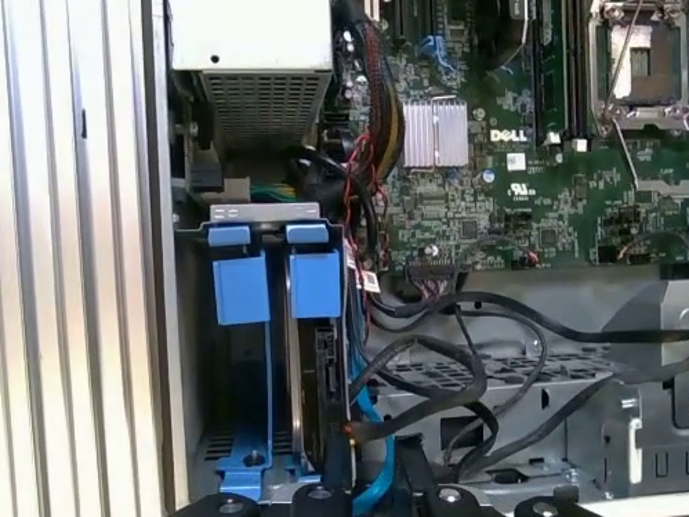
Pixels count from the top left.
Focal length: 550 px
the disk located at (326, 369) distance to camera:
228 mm
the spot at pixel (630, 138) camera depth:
401 mm
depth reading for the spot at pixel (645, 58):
401 mm
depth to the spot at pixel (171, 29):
209 mm
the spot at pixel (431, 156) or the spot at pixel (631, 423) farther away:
the spot at pixel (431, 156)
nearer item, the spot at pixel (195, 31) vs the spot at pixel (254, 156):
the spot at pixel (195, 31)
